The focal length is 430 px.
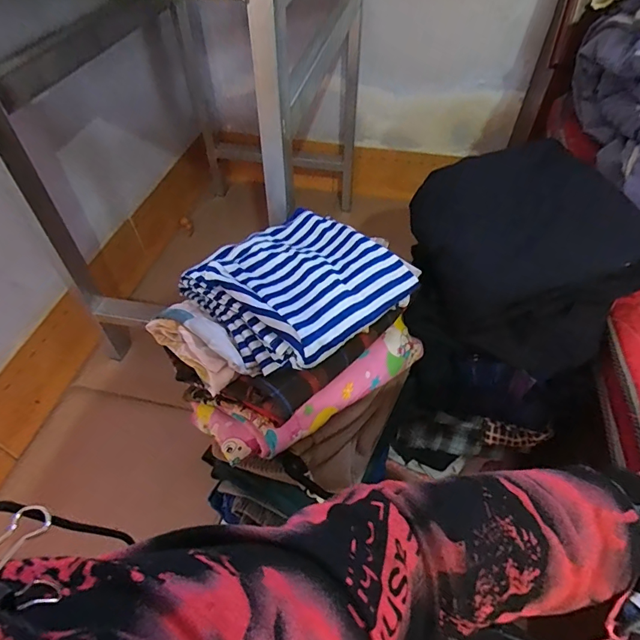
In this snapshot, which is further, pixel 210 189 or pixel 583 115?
pixel 210 189

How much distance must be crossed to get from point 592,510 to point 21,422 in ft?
3.406

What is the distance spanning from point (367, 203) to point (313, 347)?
1094mm

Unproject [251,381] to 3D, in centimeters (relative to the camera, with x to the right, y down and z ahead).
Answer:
(-7.6, 6.8, 47.8)

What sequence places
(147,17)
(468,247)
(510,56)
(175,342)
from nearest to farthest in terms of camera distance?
(175,342) → (468,247) → (147,17) → (510,56)

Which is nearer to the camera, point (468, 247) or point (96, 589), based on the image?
point (96, 589)

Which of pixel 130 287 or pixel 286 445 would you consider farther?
pixel 130 287

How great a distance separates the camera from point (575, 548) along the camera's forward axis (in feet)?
0.857

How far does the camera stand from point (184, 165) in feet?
4.481

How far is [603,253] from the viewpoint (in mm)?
504

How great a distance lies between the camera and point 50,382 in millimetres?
976

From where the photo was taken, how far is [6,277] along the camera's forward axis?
2.547 feet

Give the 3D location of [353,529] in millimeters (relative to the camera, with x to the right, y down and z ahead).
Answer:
(19, 117, 240)

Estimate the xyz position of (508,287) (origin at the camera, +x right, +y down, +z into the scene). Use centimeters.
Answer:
(23.8, -4.0, 54.4)

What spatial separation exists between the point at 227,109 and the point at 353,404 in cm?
120.7

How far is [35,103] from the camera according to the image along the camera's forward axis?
0.739 meters

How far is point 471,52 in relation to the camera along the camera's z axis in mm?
1132

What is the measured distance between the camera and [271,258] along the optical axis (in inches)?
21.51

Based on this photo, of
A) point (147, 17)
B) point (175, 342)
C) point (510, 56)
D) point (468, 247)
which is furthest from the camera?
point (510, 56)

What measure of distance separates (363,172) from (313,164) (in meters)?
0.174

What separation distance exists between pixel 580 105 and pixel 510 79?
0.372m

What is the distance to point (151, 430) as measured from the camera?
110.2 cm

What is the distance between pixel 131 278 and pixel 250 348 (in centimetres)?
86.9
